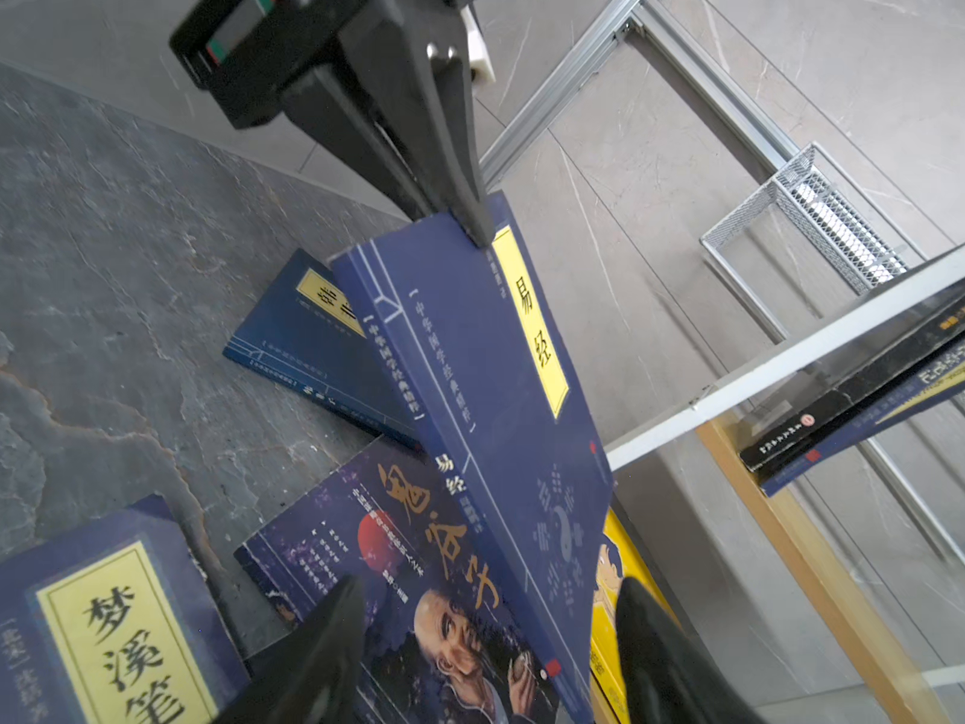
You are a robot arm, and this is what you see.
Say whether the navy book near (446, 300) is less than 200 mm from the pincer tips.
Yes.
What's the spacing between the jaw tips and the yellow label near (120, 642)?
Around 154 mm.
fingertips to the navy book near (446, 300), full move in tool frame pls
18 mm left, 44 mm up and 71 mm forward.
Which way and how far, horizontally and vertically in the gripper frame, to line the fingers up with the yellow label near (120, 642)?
138 mm left and 64 mm down.
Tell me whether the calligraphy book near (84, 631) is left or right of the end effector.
Left.
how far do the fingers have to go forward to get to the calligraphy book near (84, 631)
Around 25 mm.
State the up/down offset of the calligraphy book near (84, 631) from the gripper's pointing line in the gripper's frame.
57 mm down.
